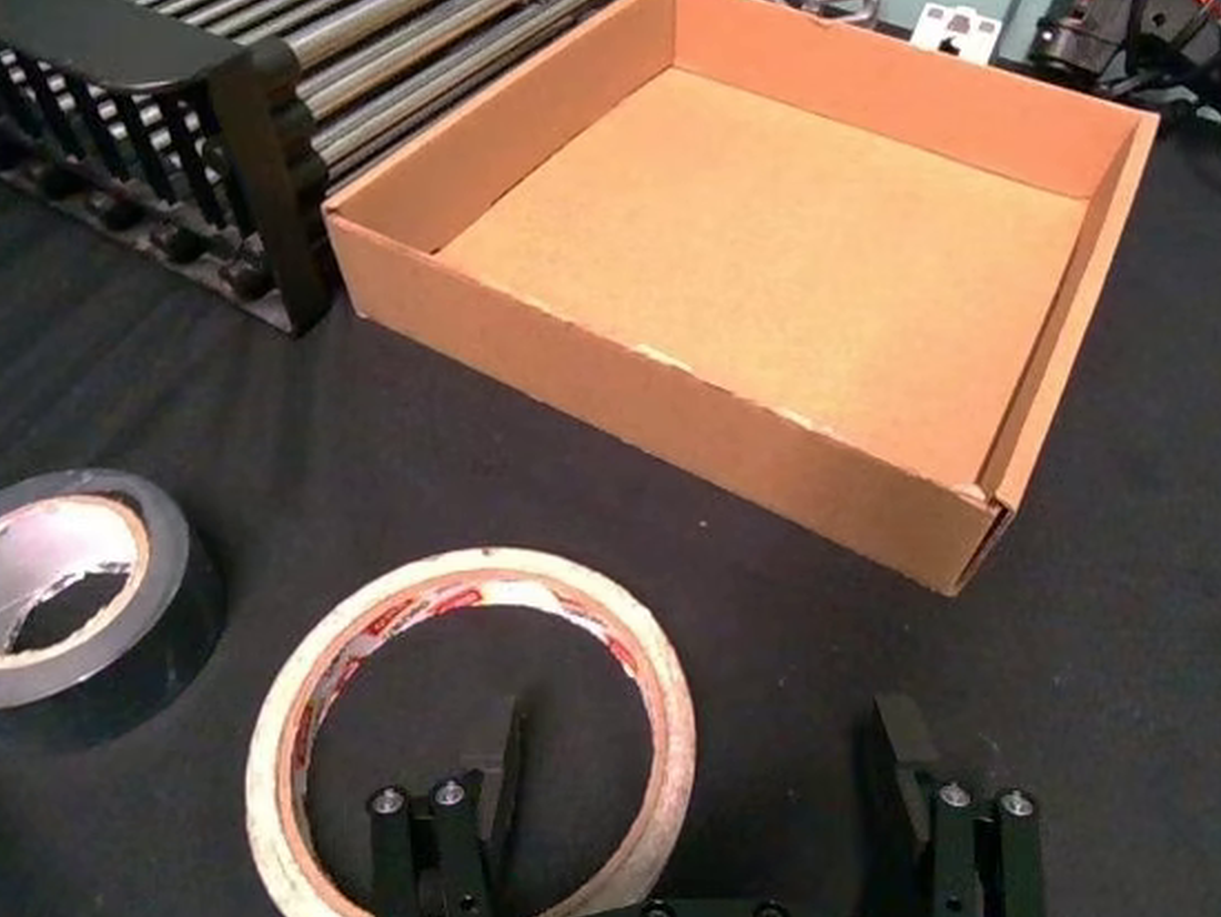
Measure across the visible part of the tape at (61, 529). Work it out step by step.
Physical span ≈ 6.2 cm
Edge pixels: (85, 471), (85, 744)
Span in pixels = 744 − 471 = 273 px
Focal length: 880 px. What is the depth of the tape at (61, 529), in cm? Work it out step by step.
Depth = focal length × physical span ÷ span in pixels = 880 × 6.2 ÷ 273 = 20.0 cm
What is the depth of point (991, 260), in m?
0.308
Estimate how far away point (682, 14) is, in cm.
36.8
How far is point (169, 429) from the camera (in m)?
0.245
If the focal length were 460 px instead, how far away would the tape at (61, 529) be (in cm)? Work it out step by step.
Depth = focal length × physical span ÷ span in pixels = 460 × 6.2 ÷ 273 = 10.4 cm
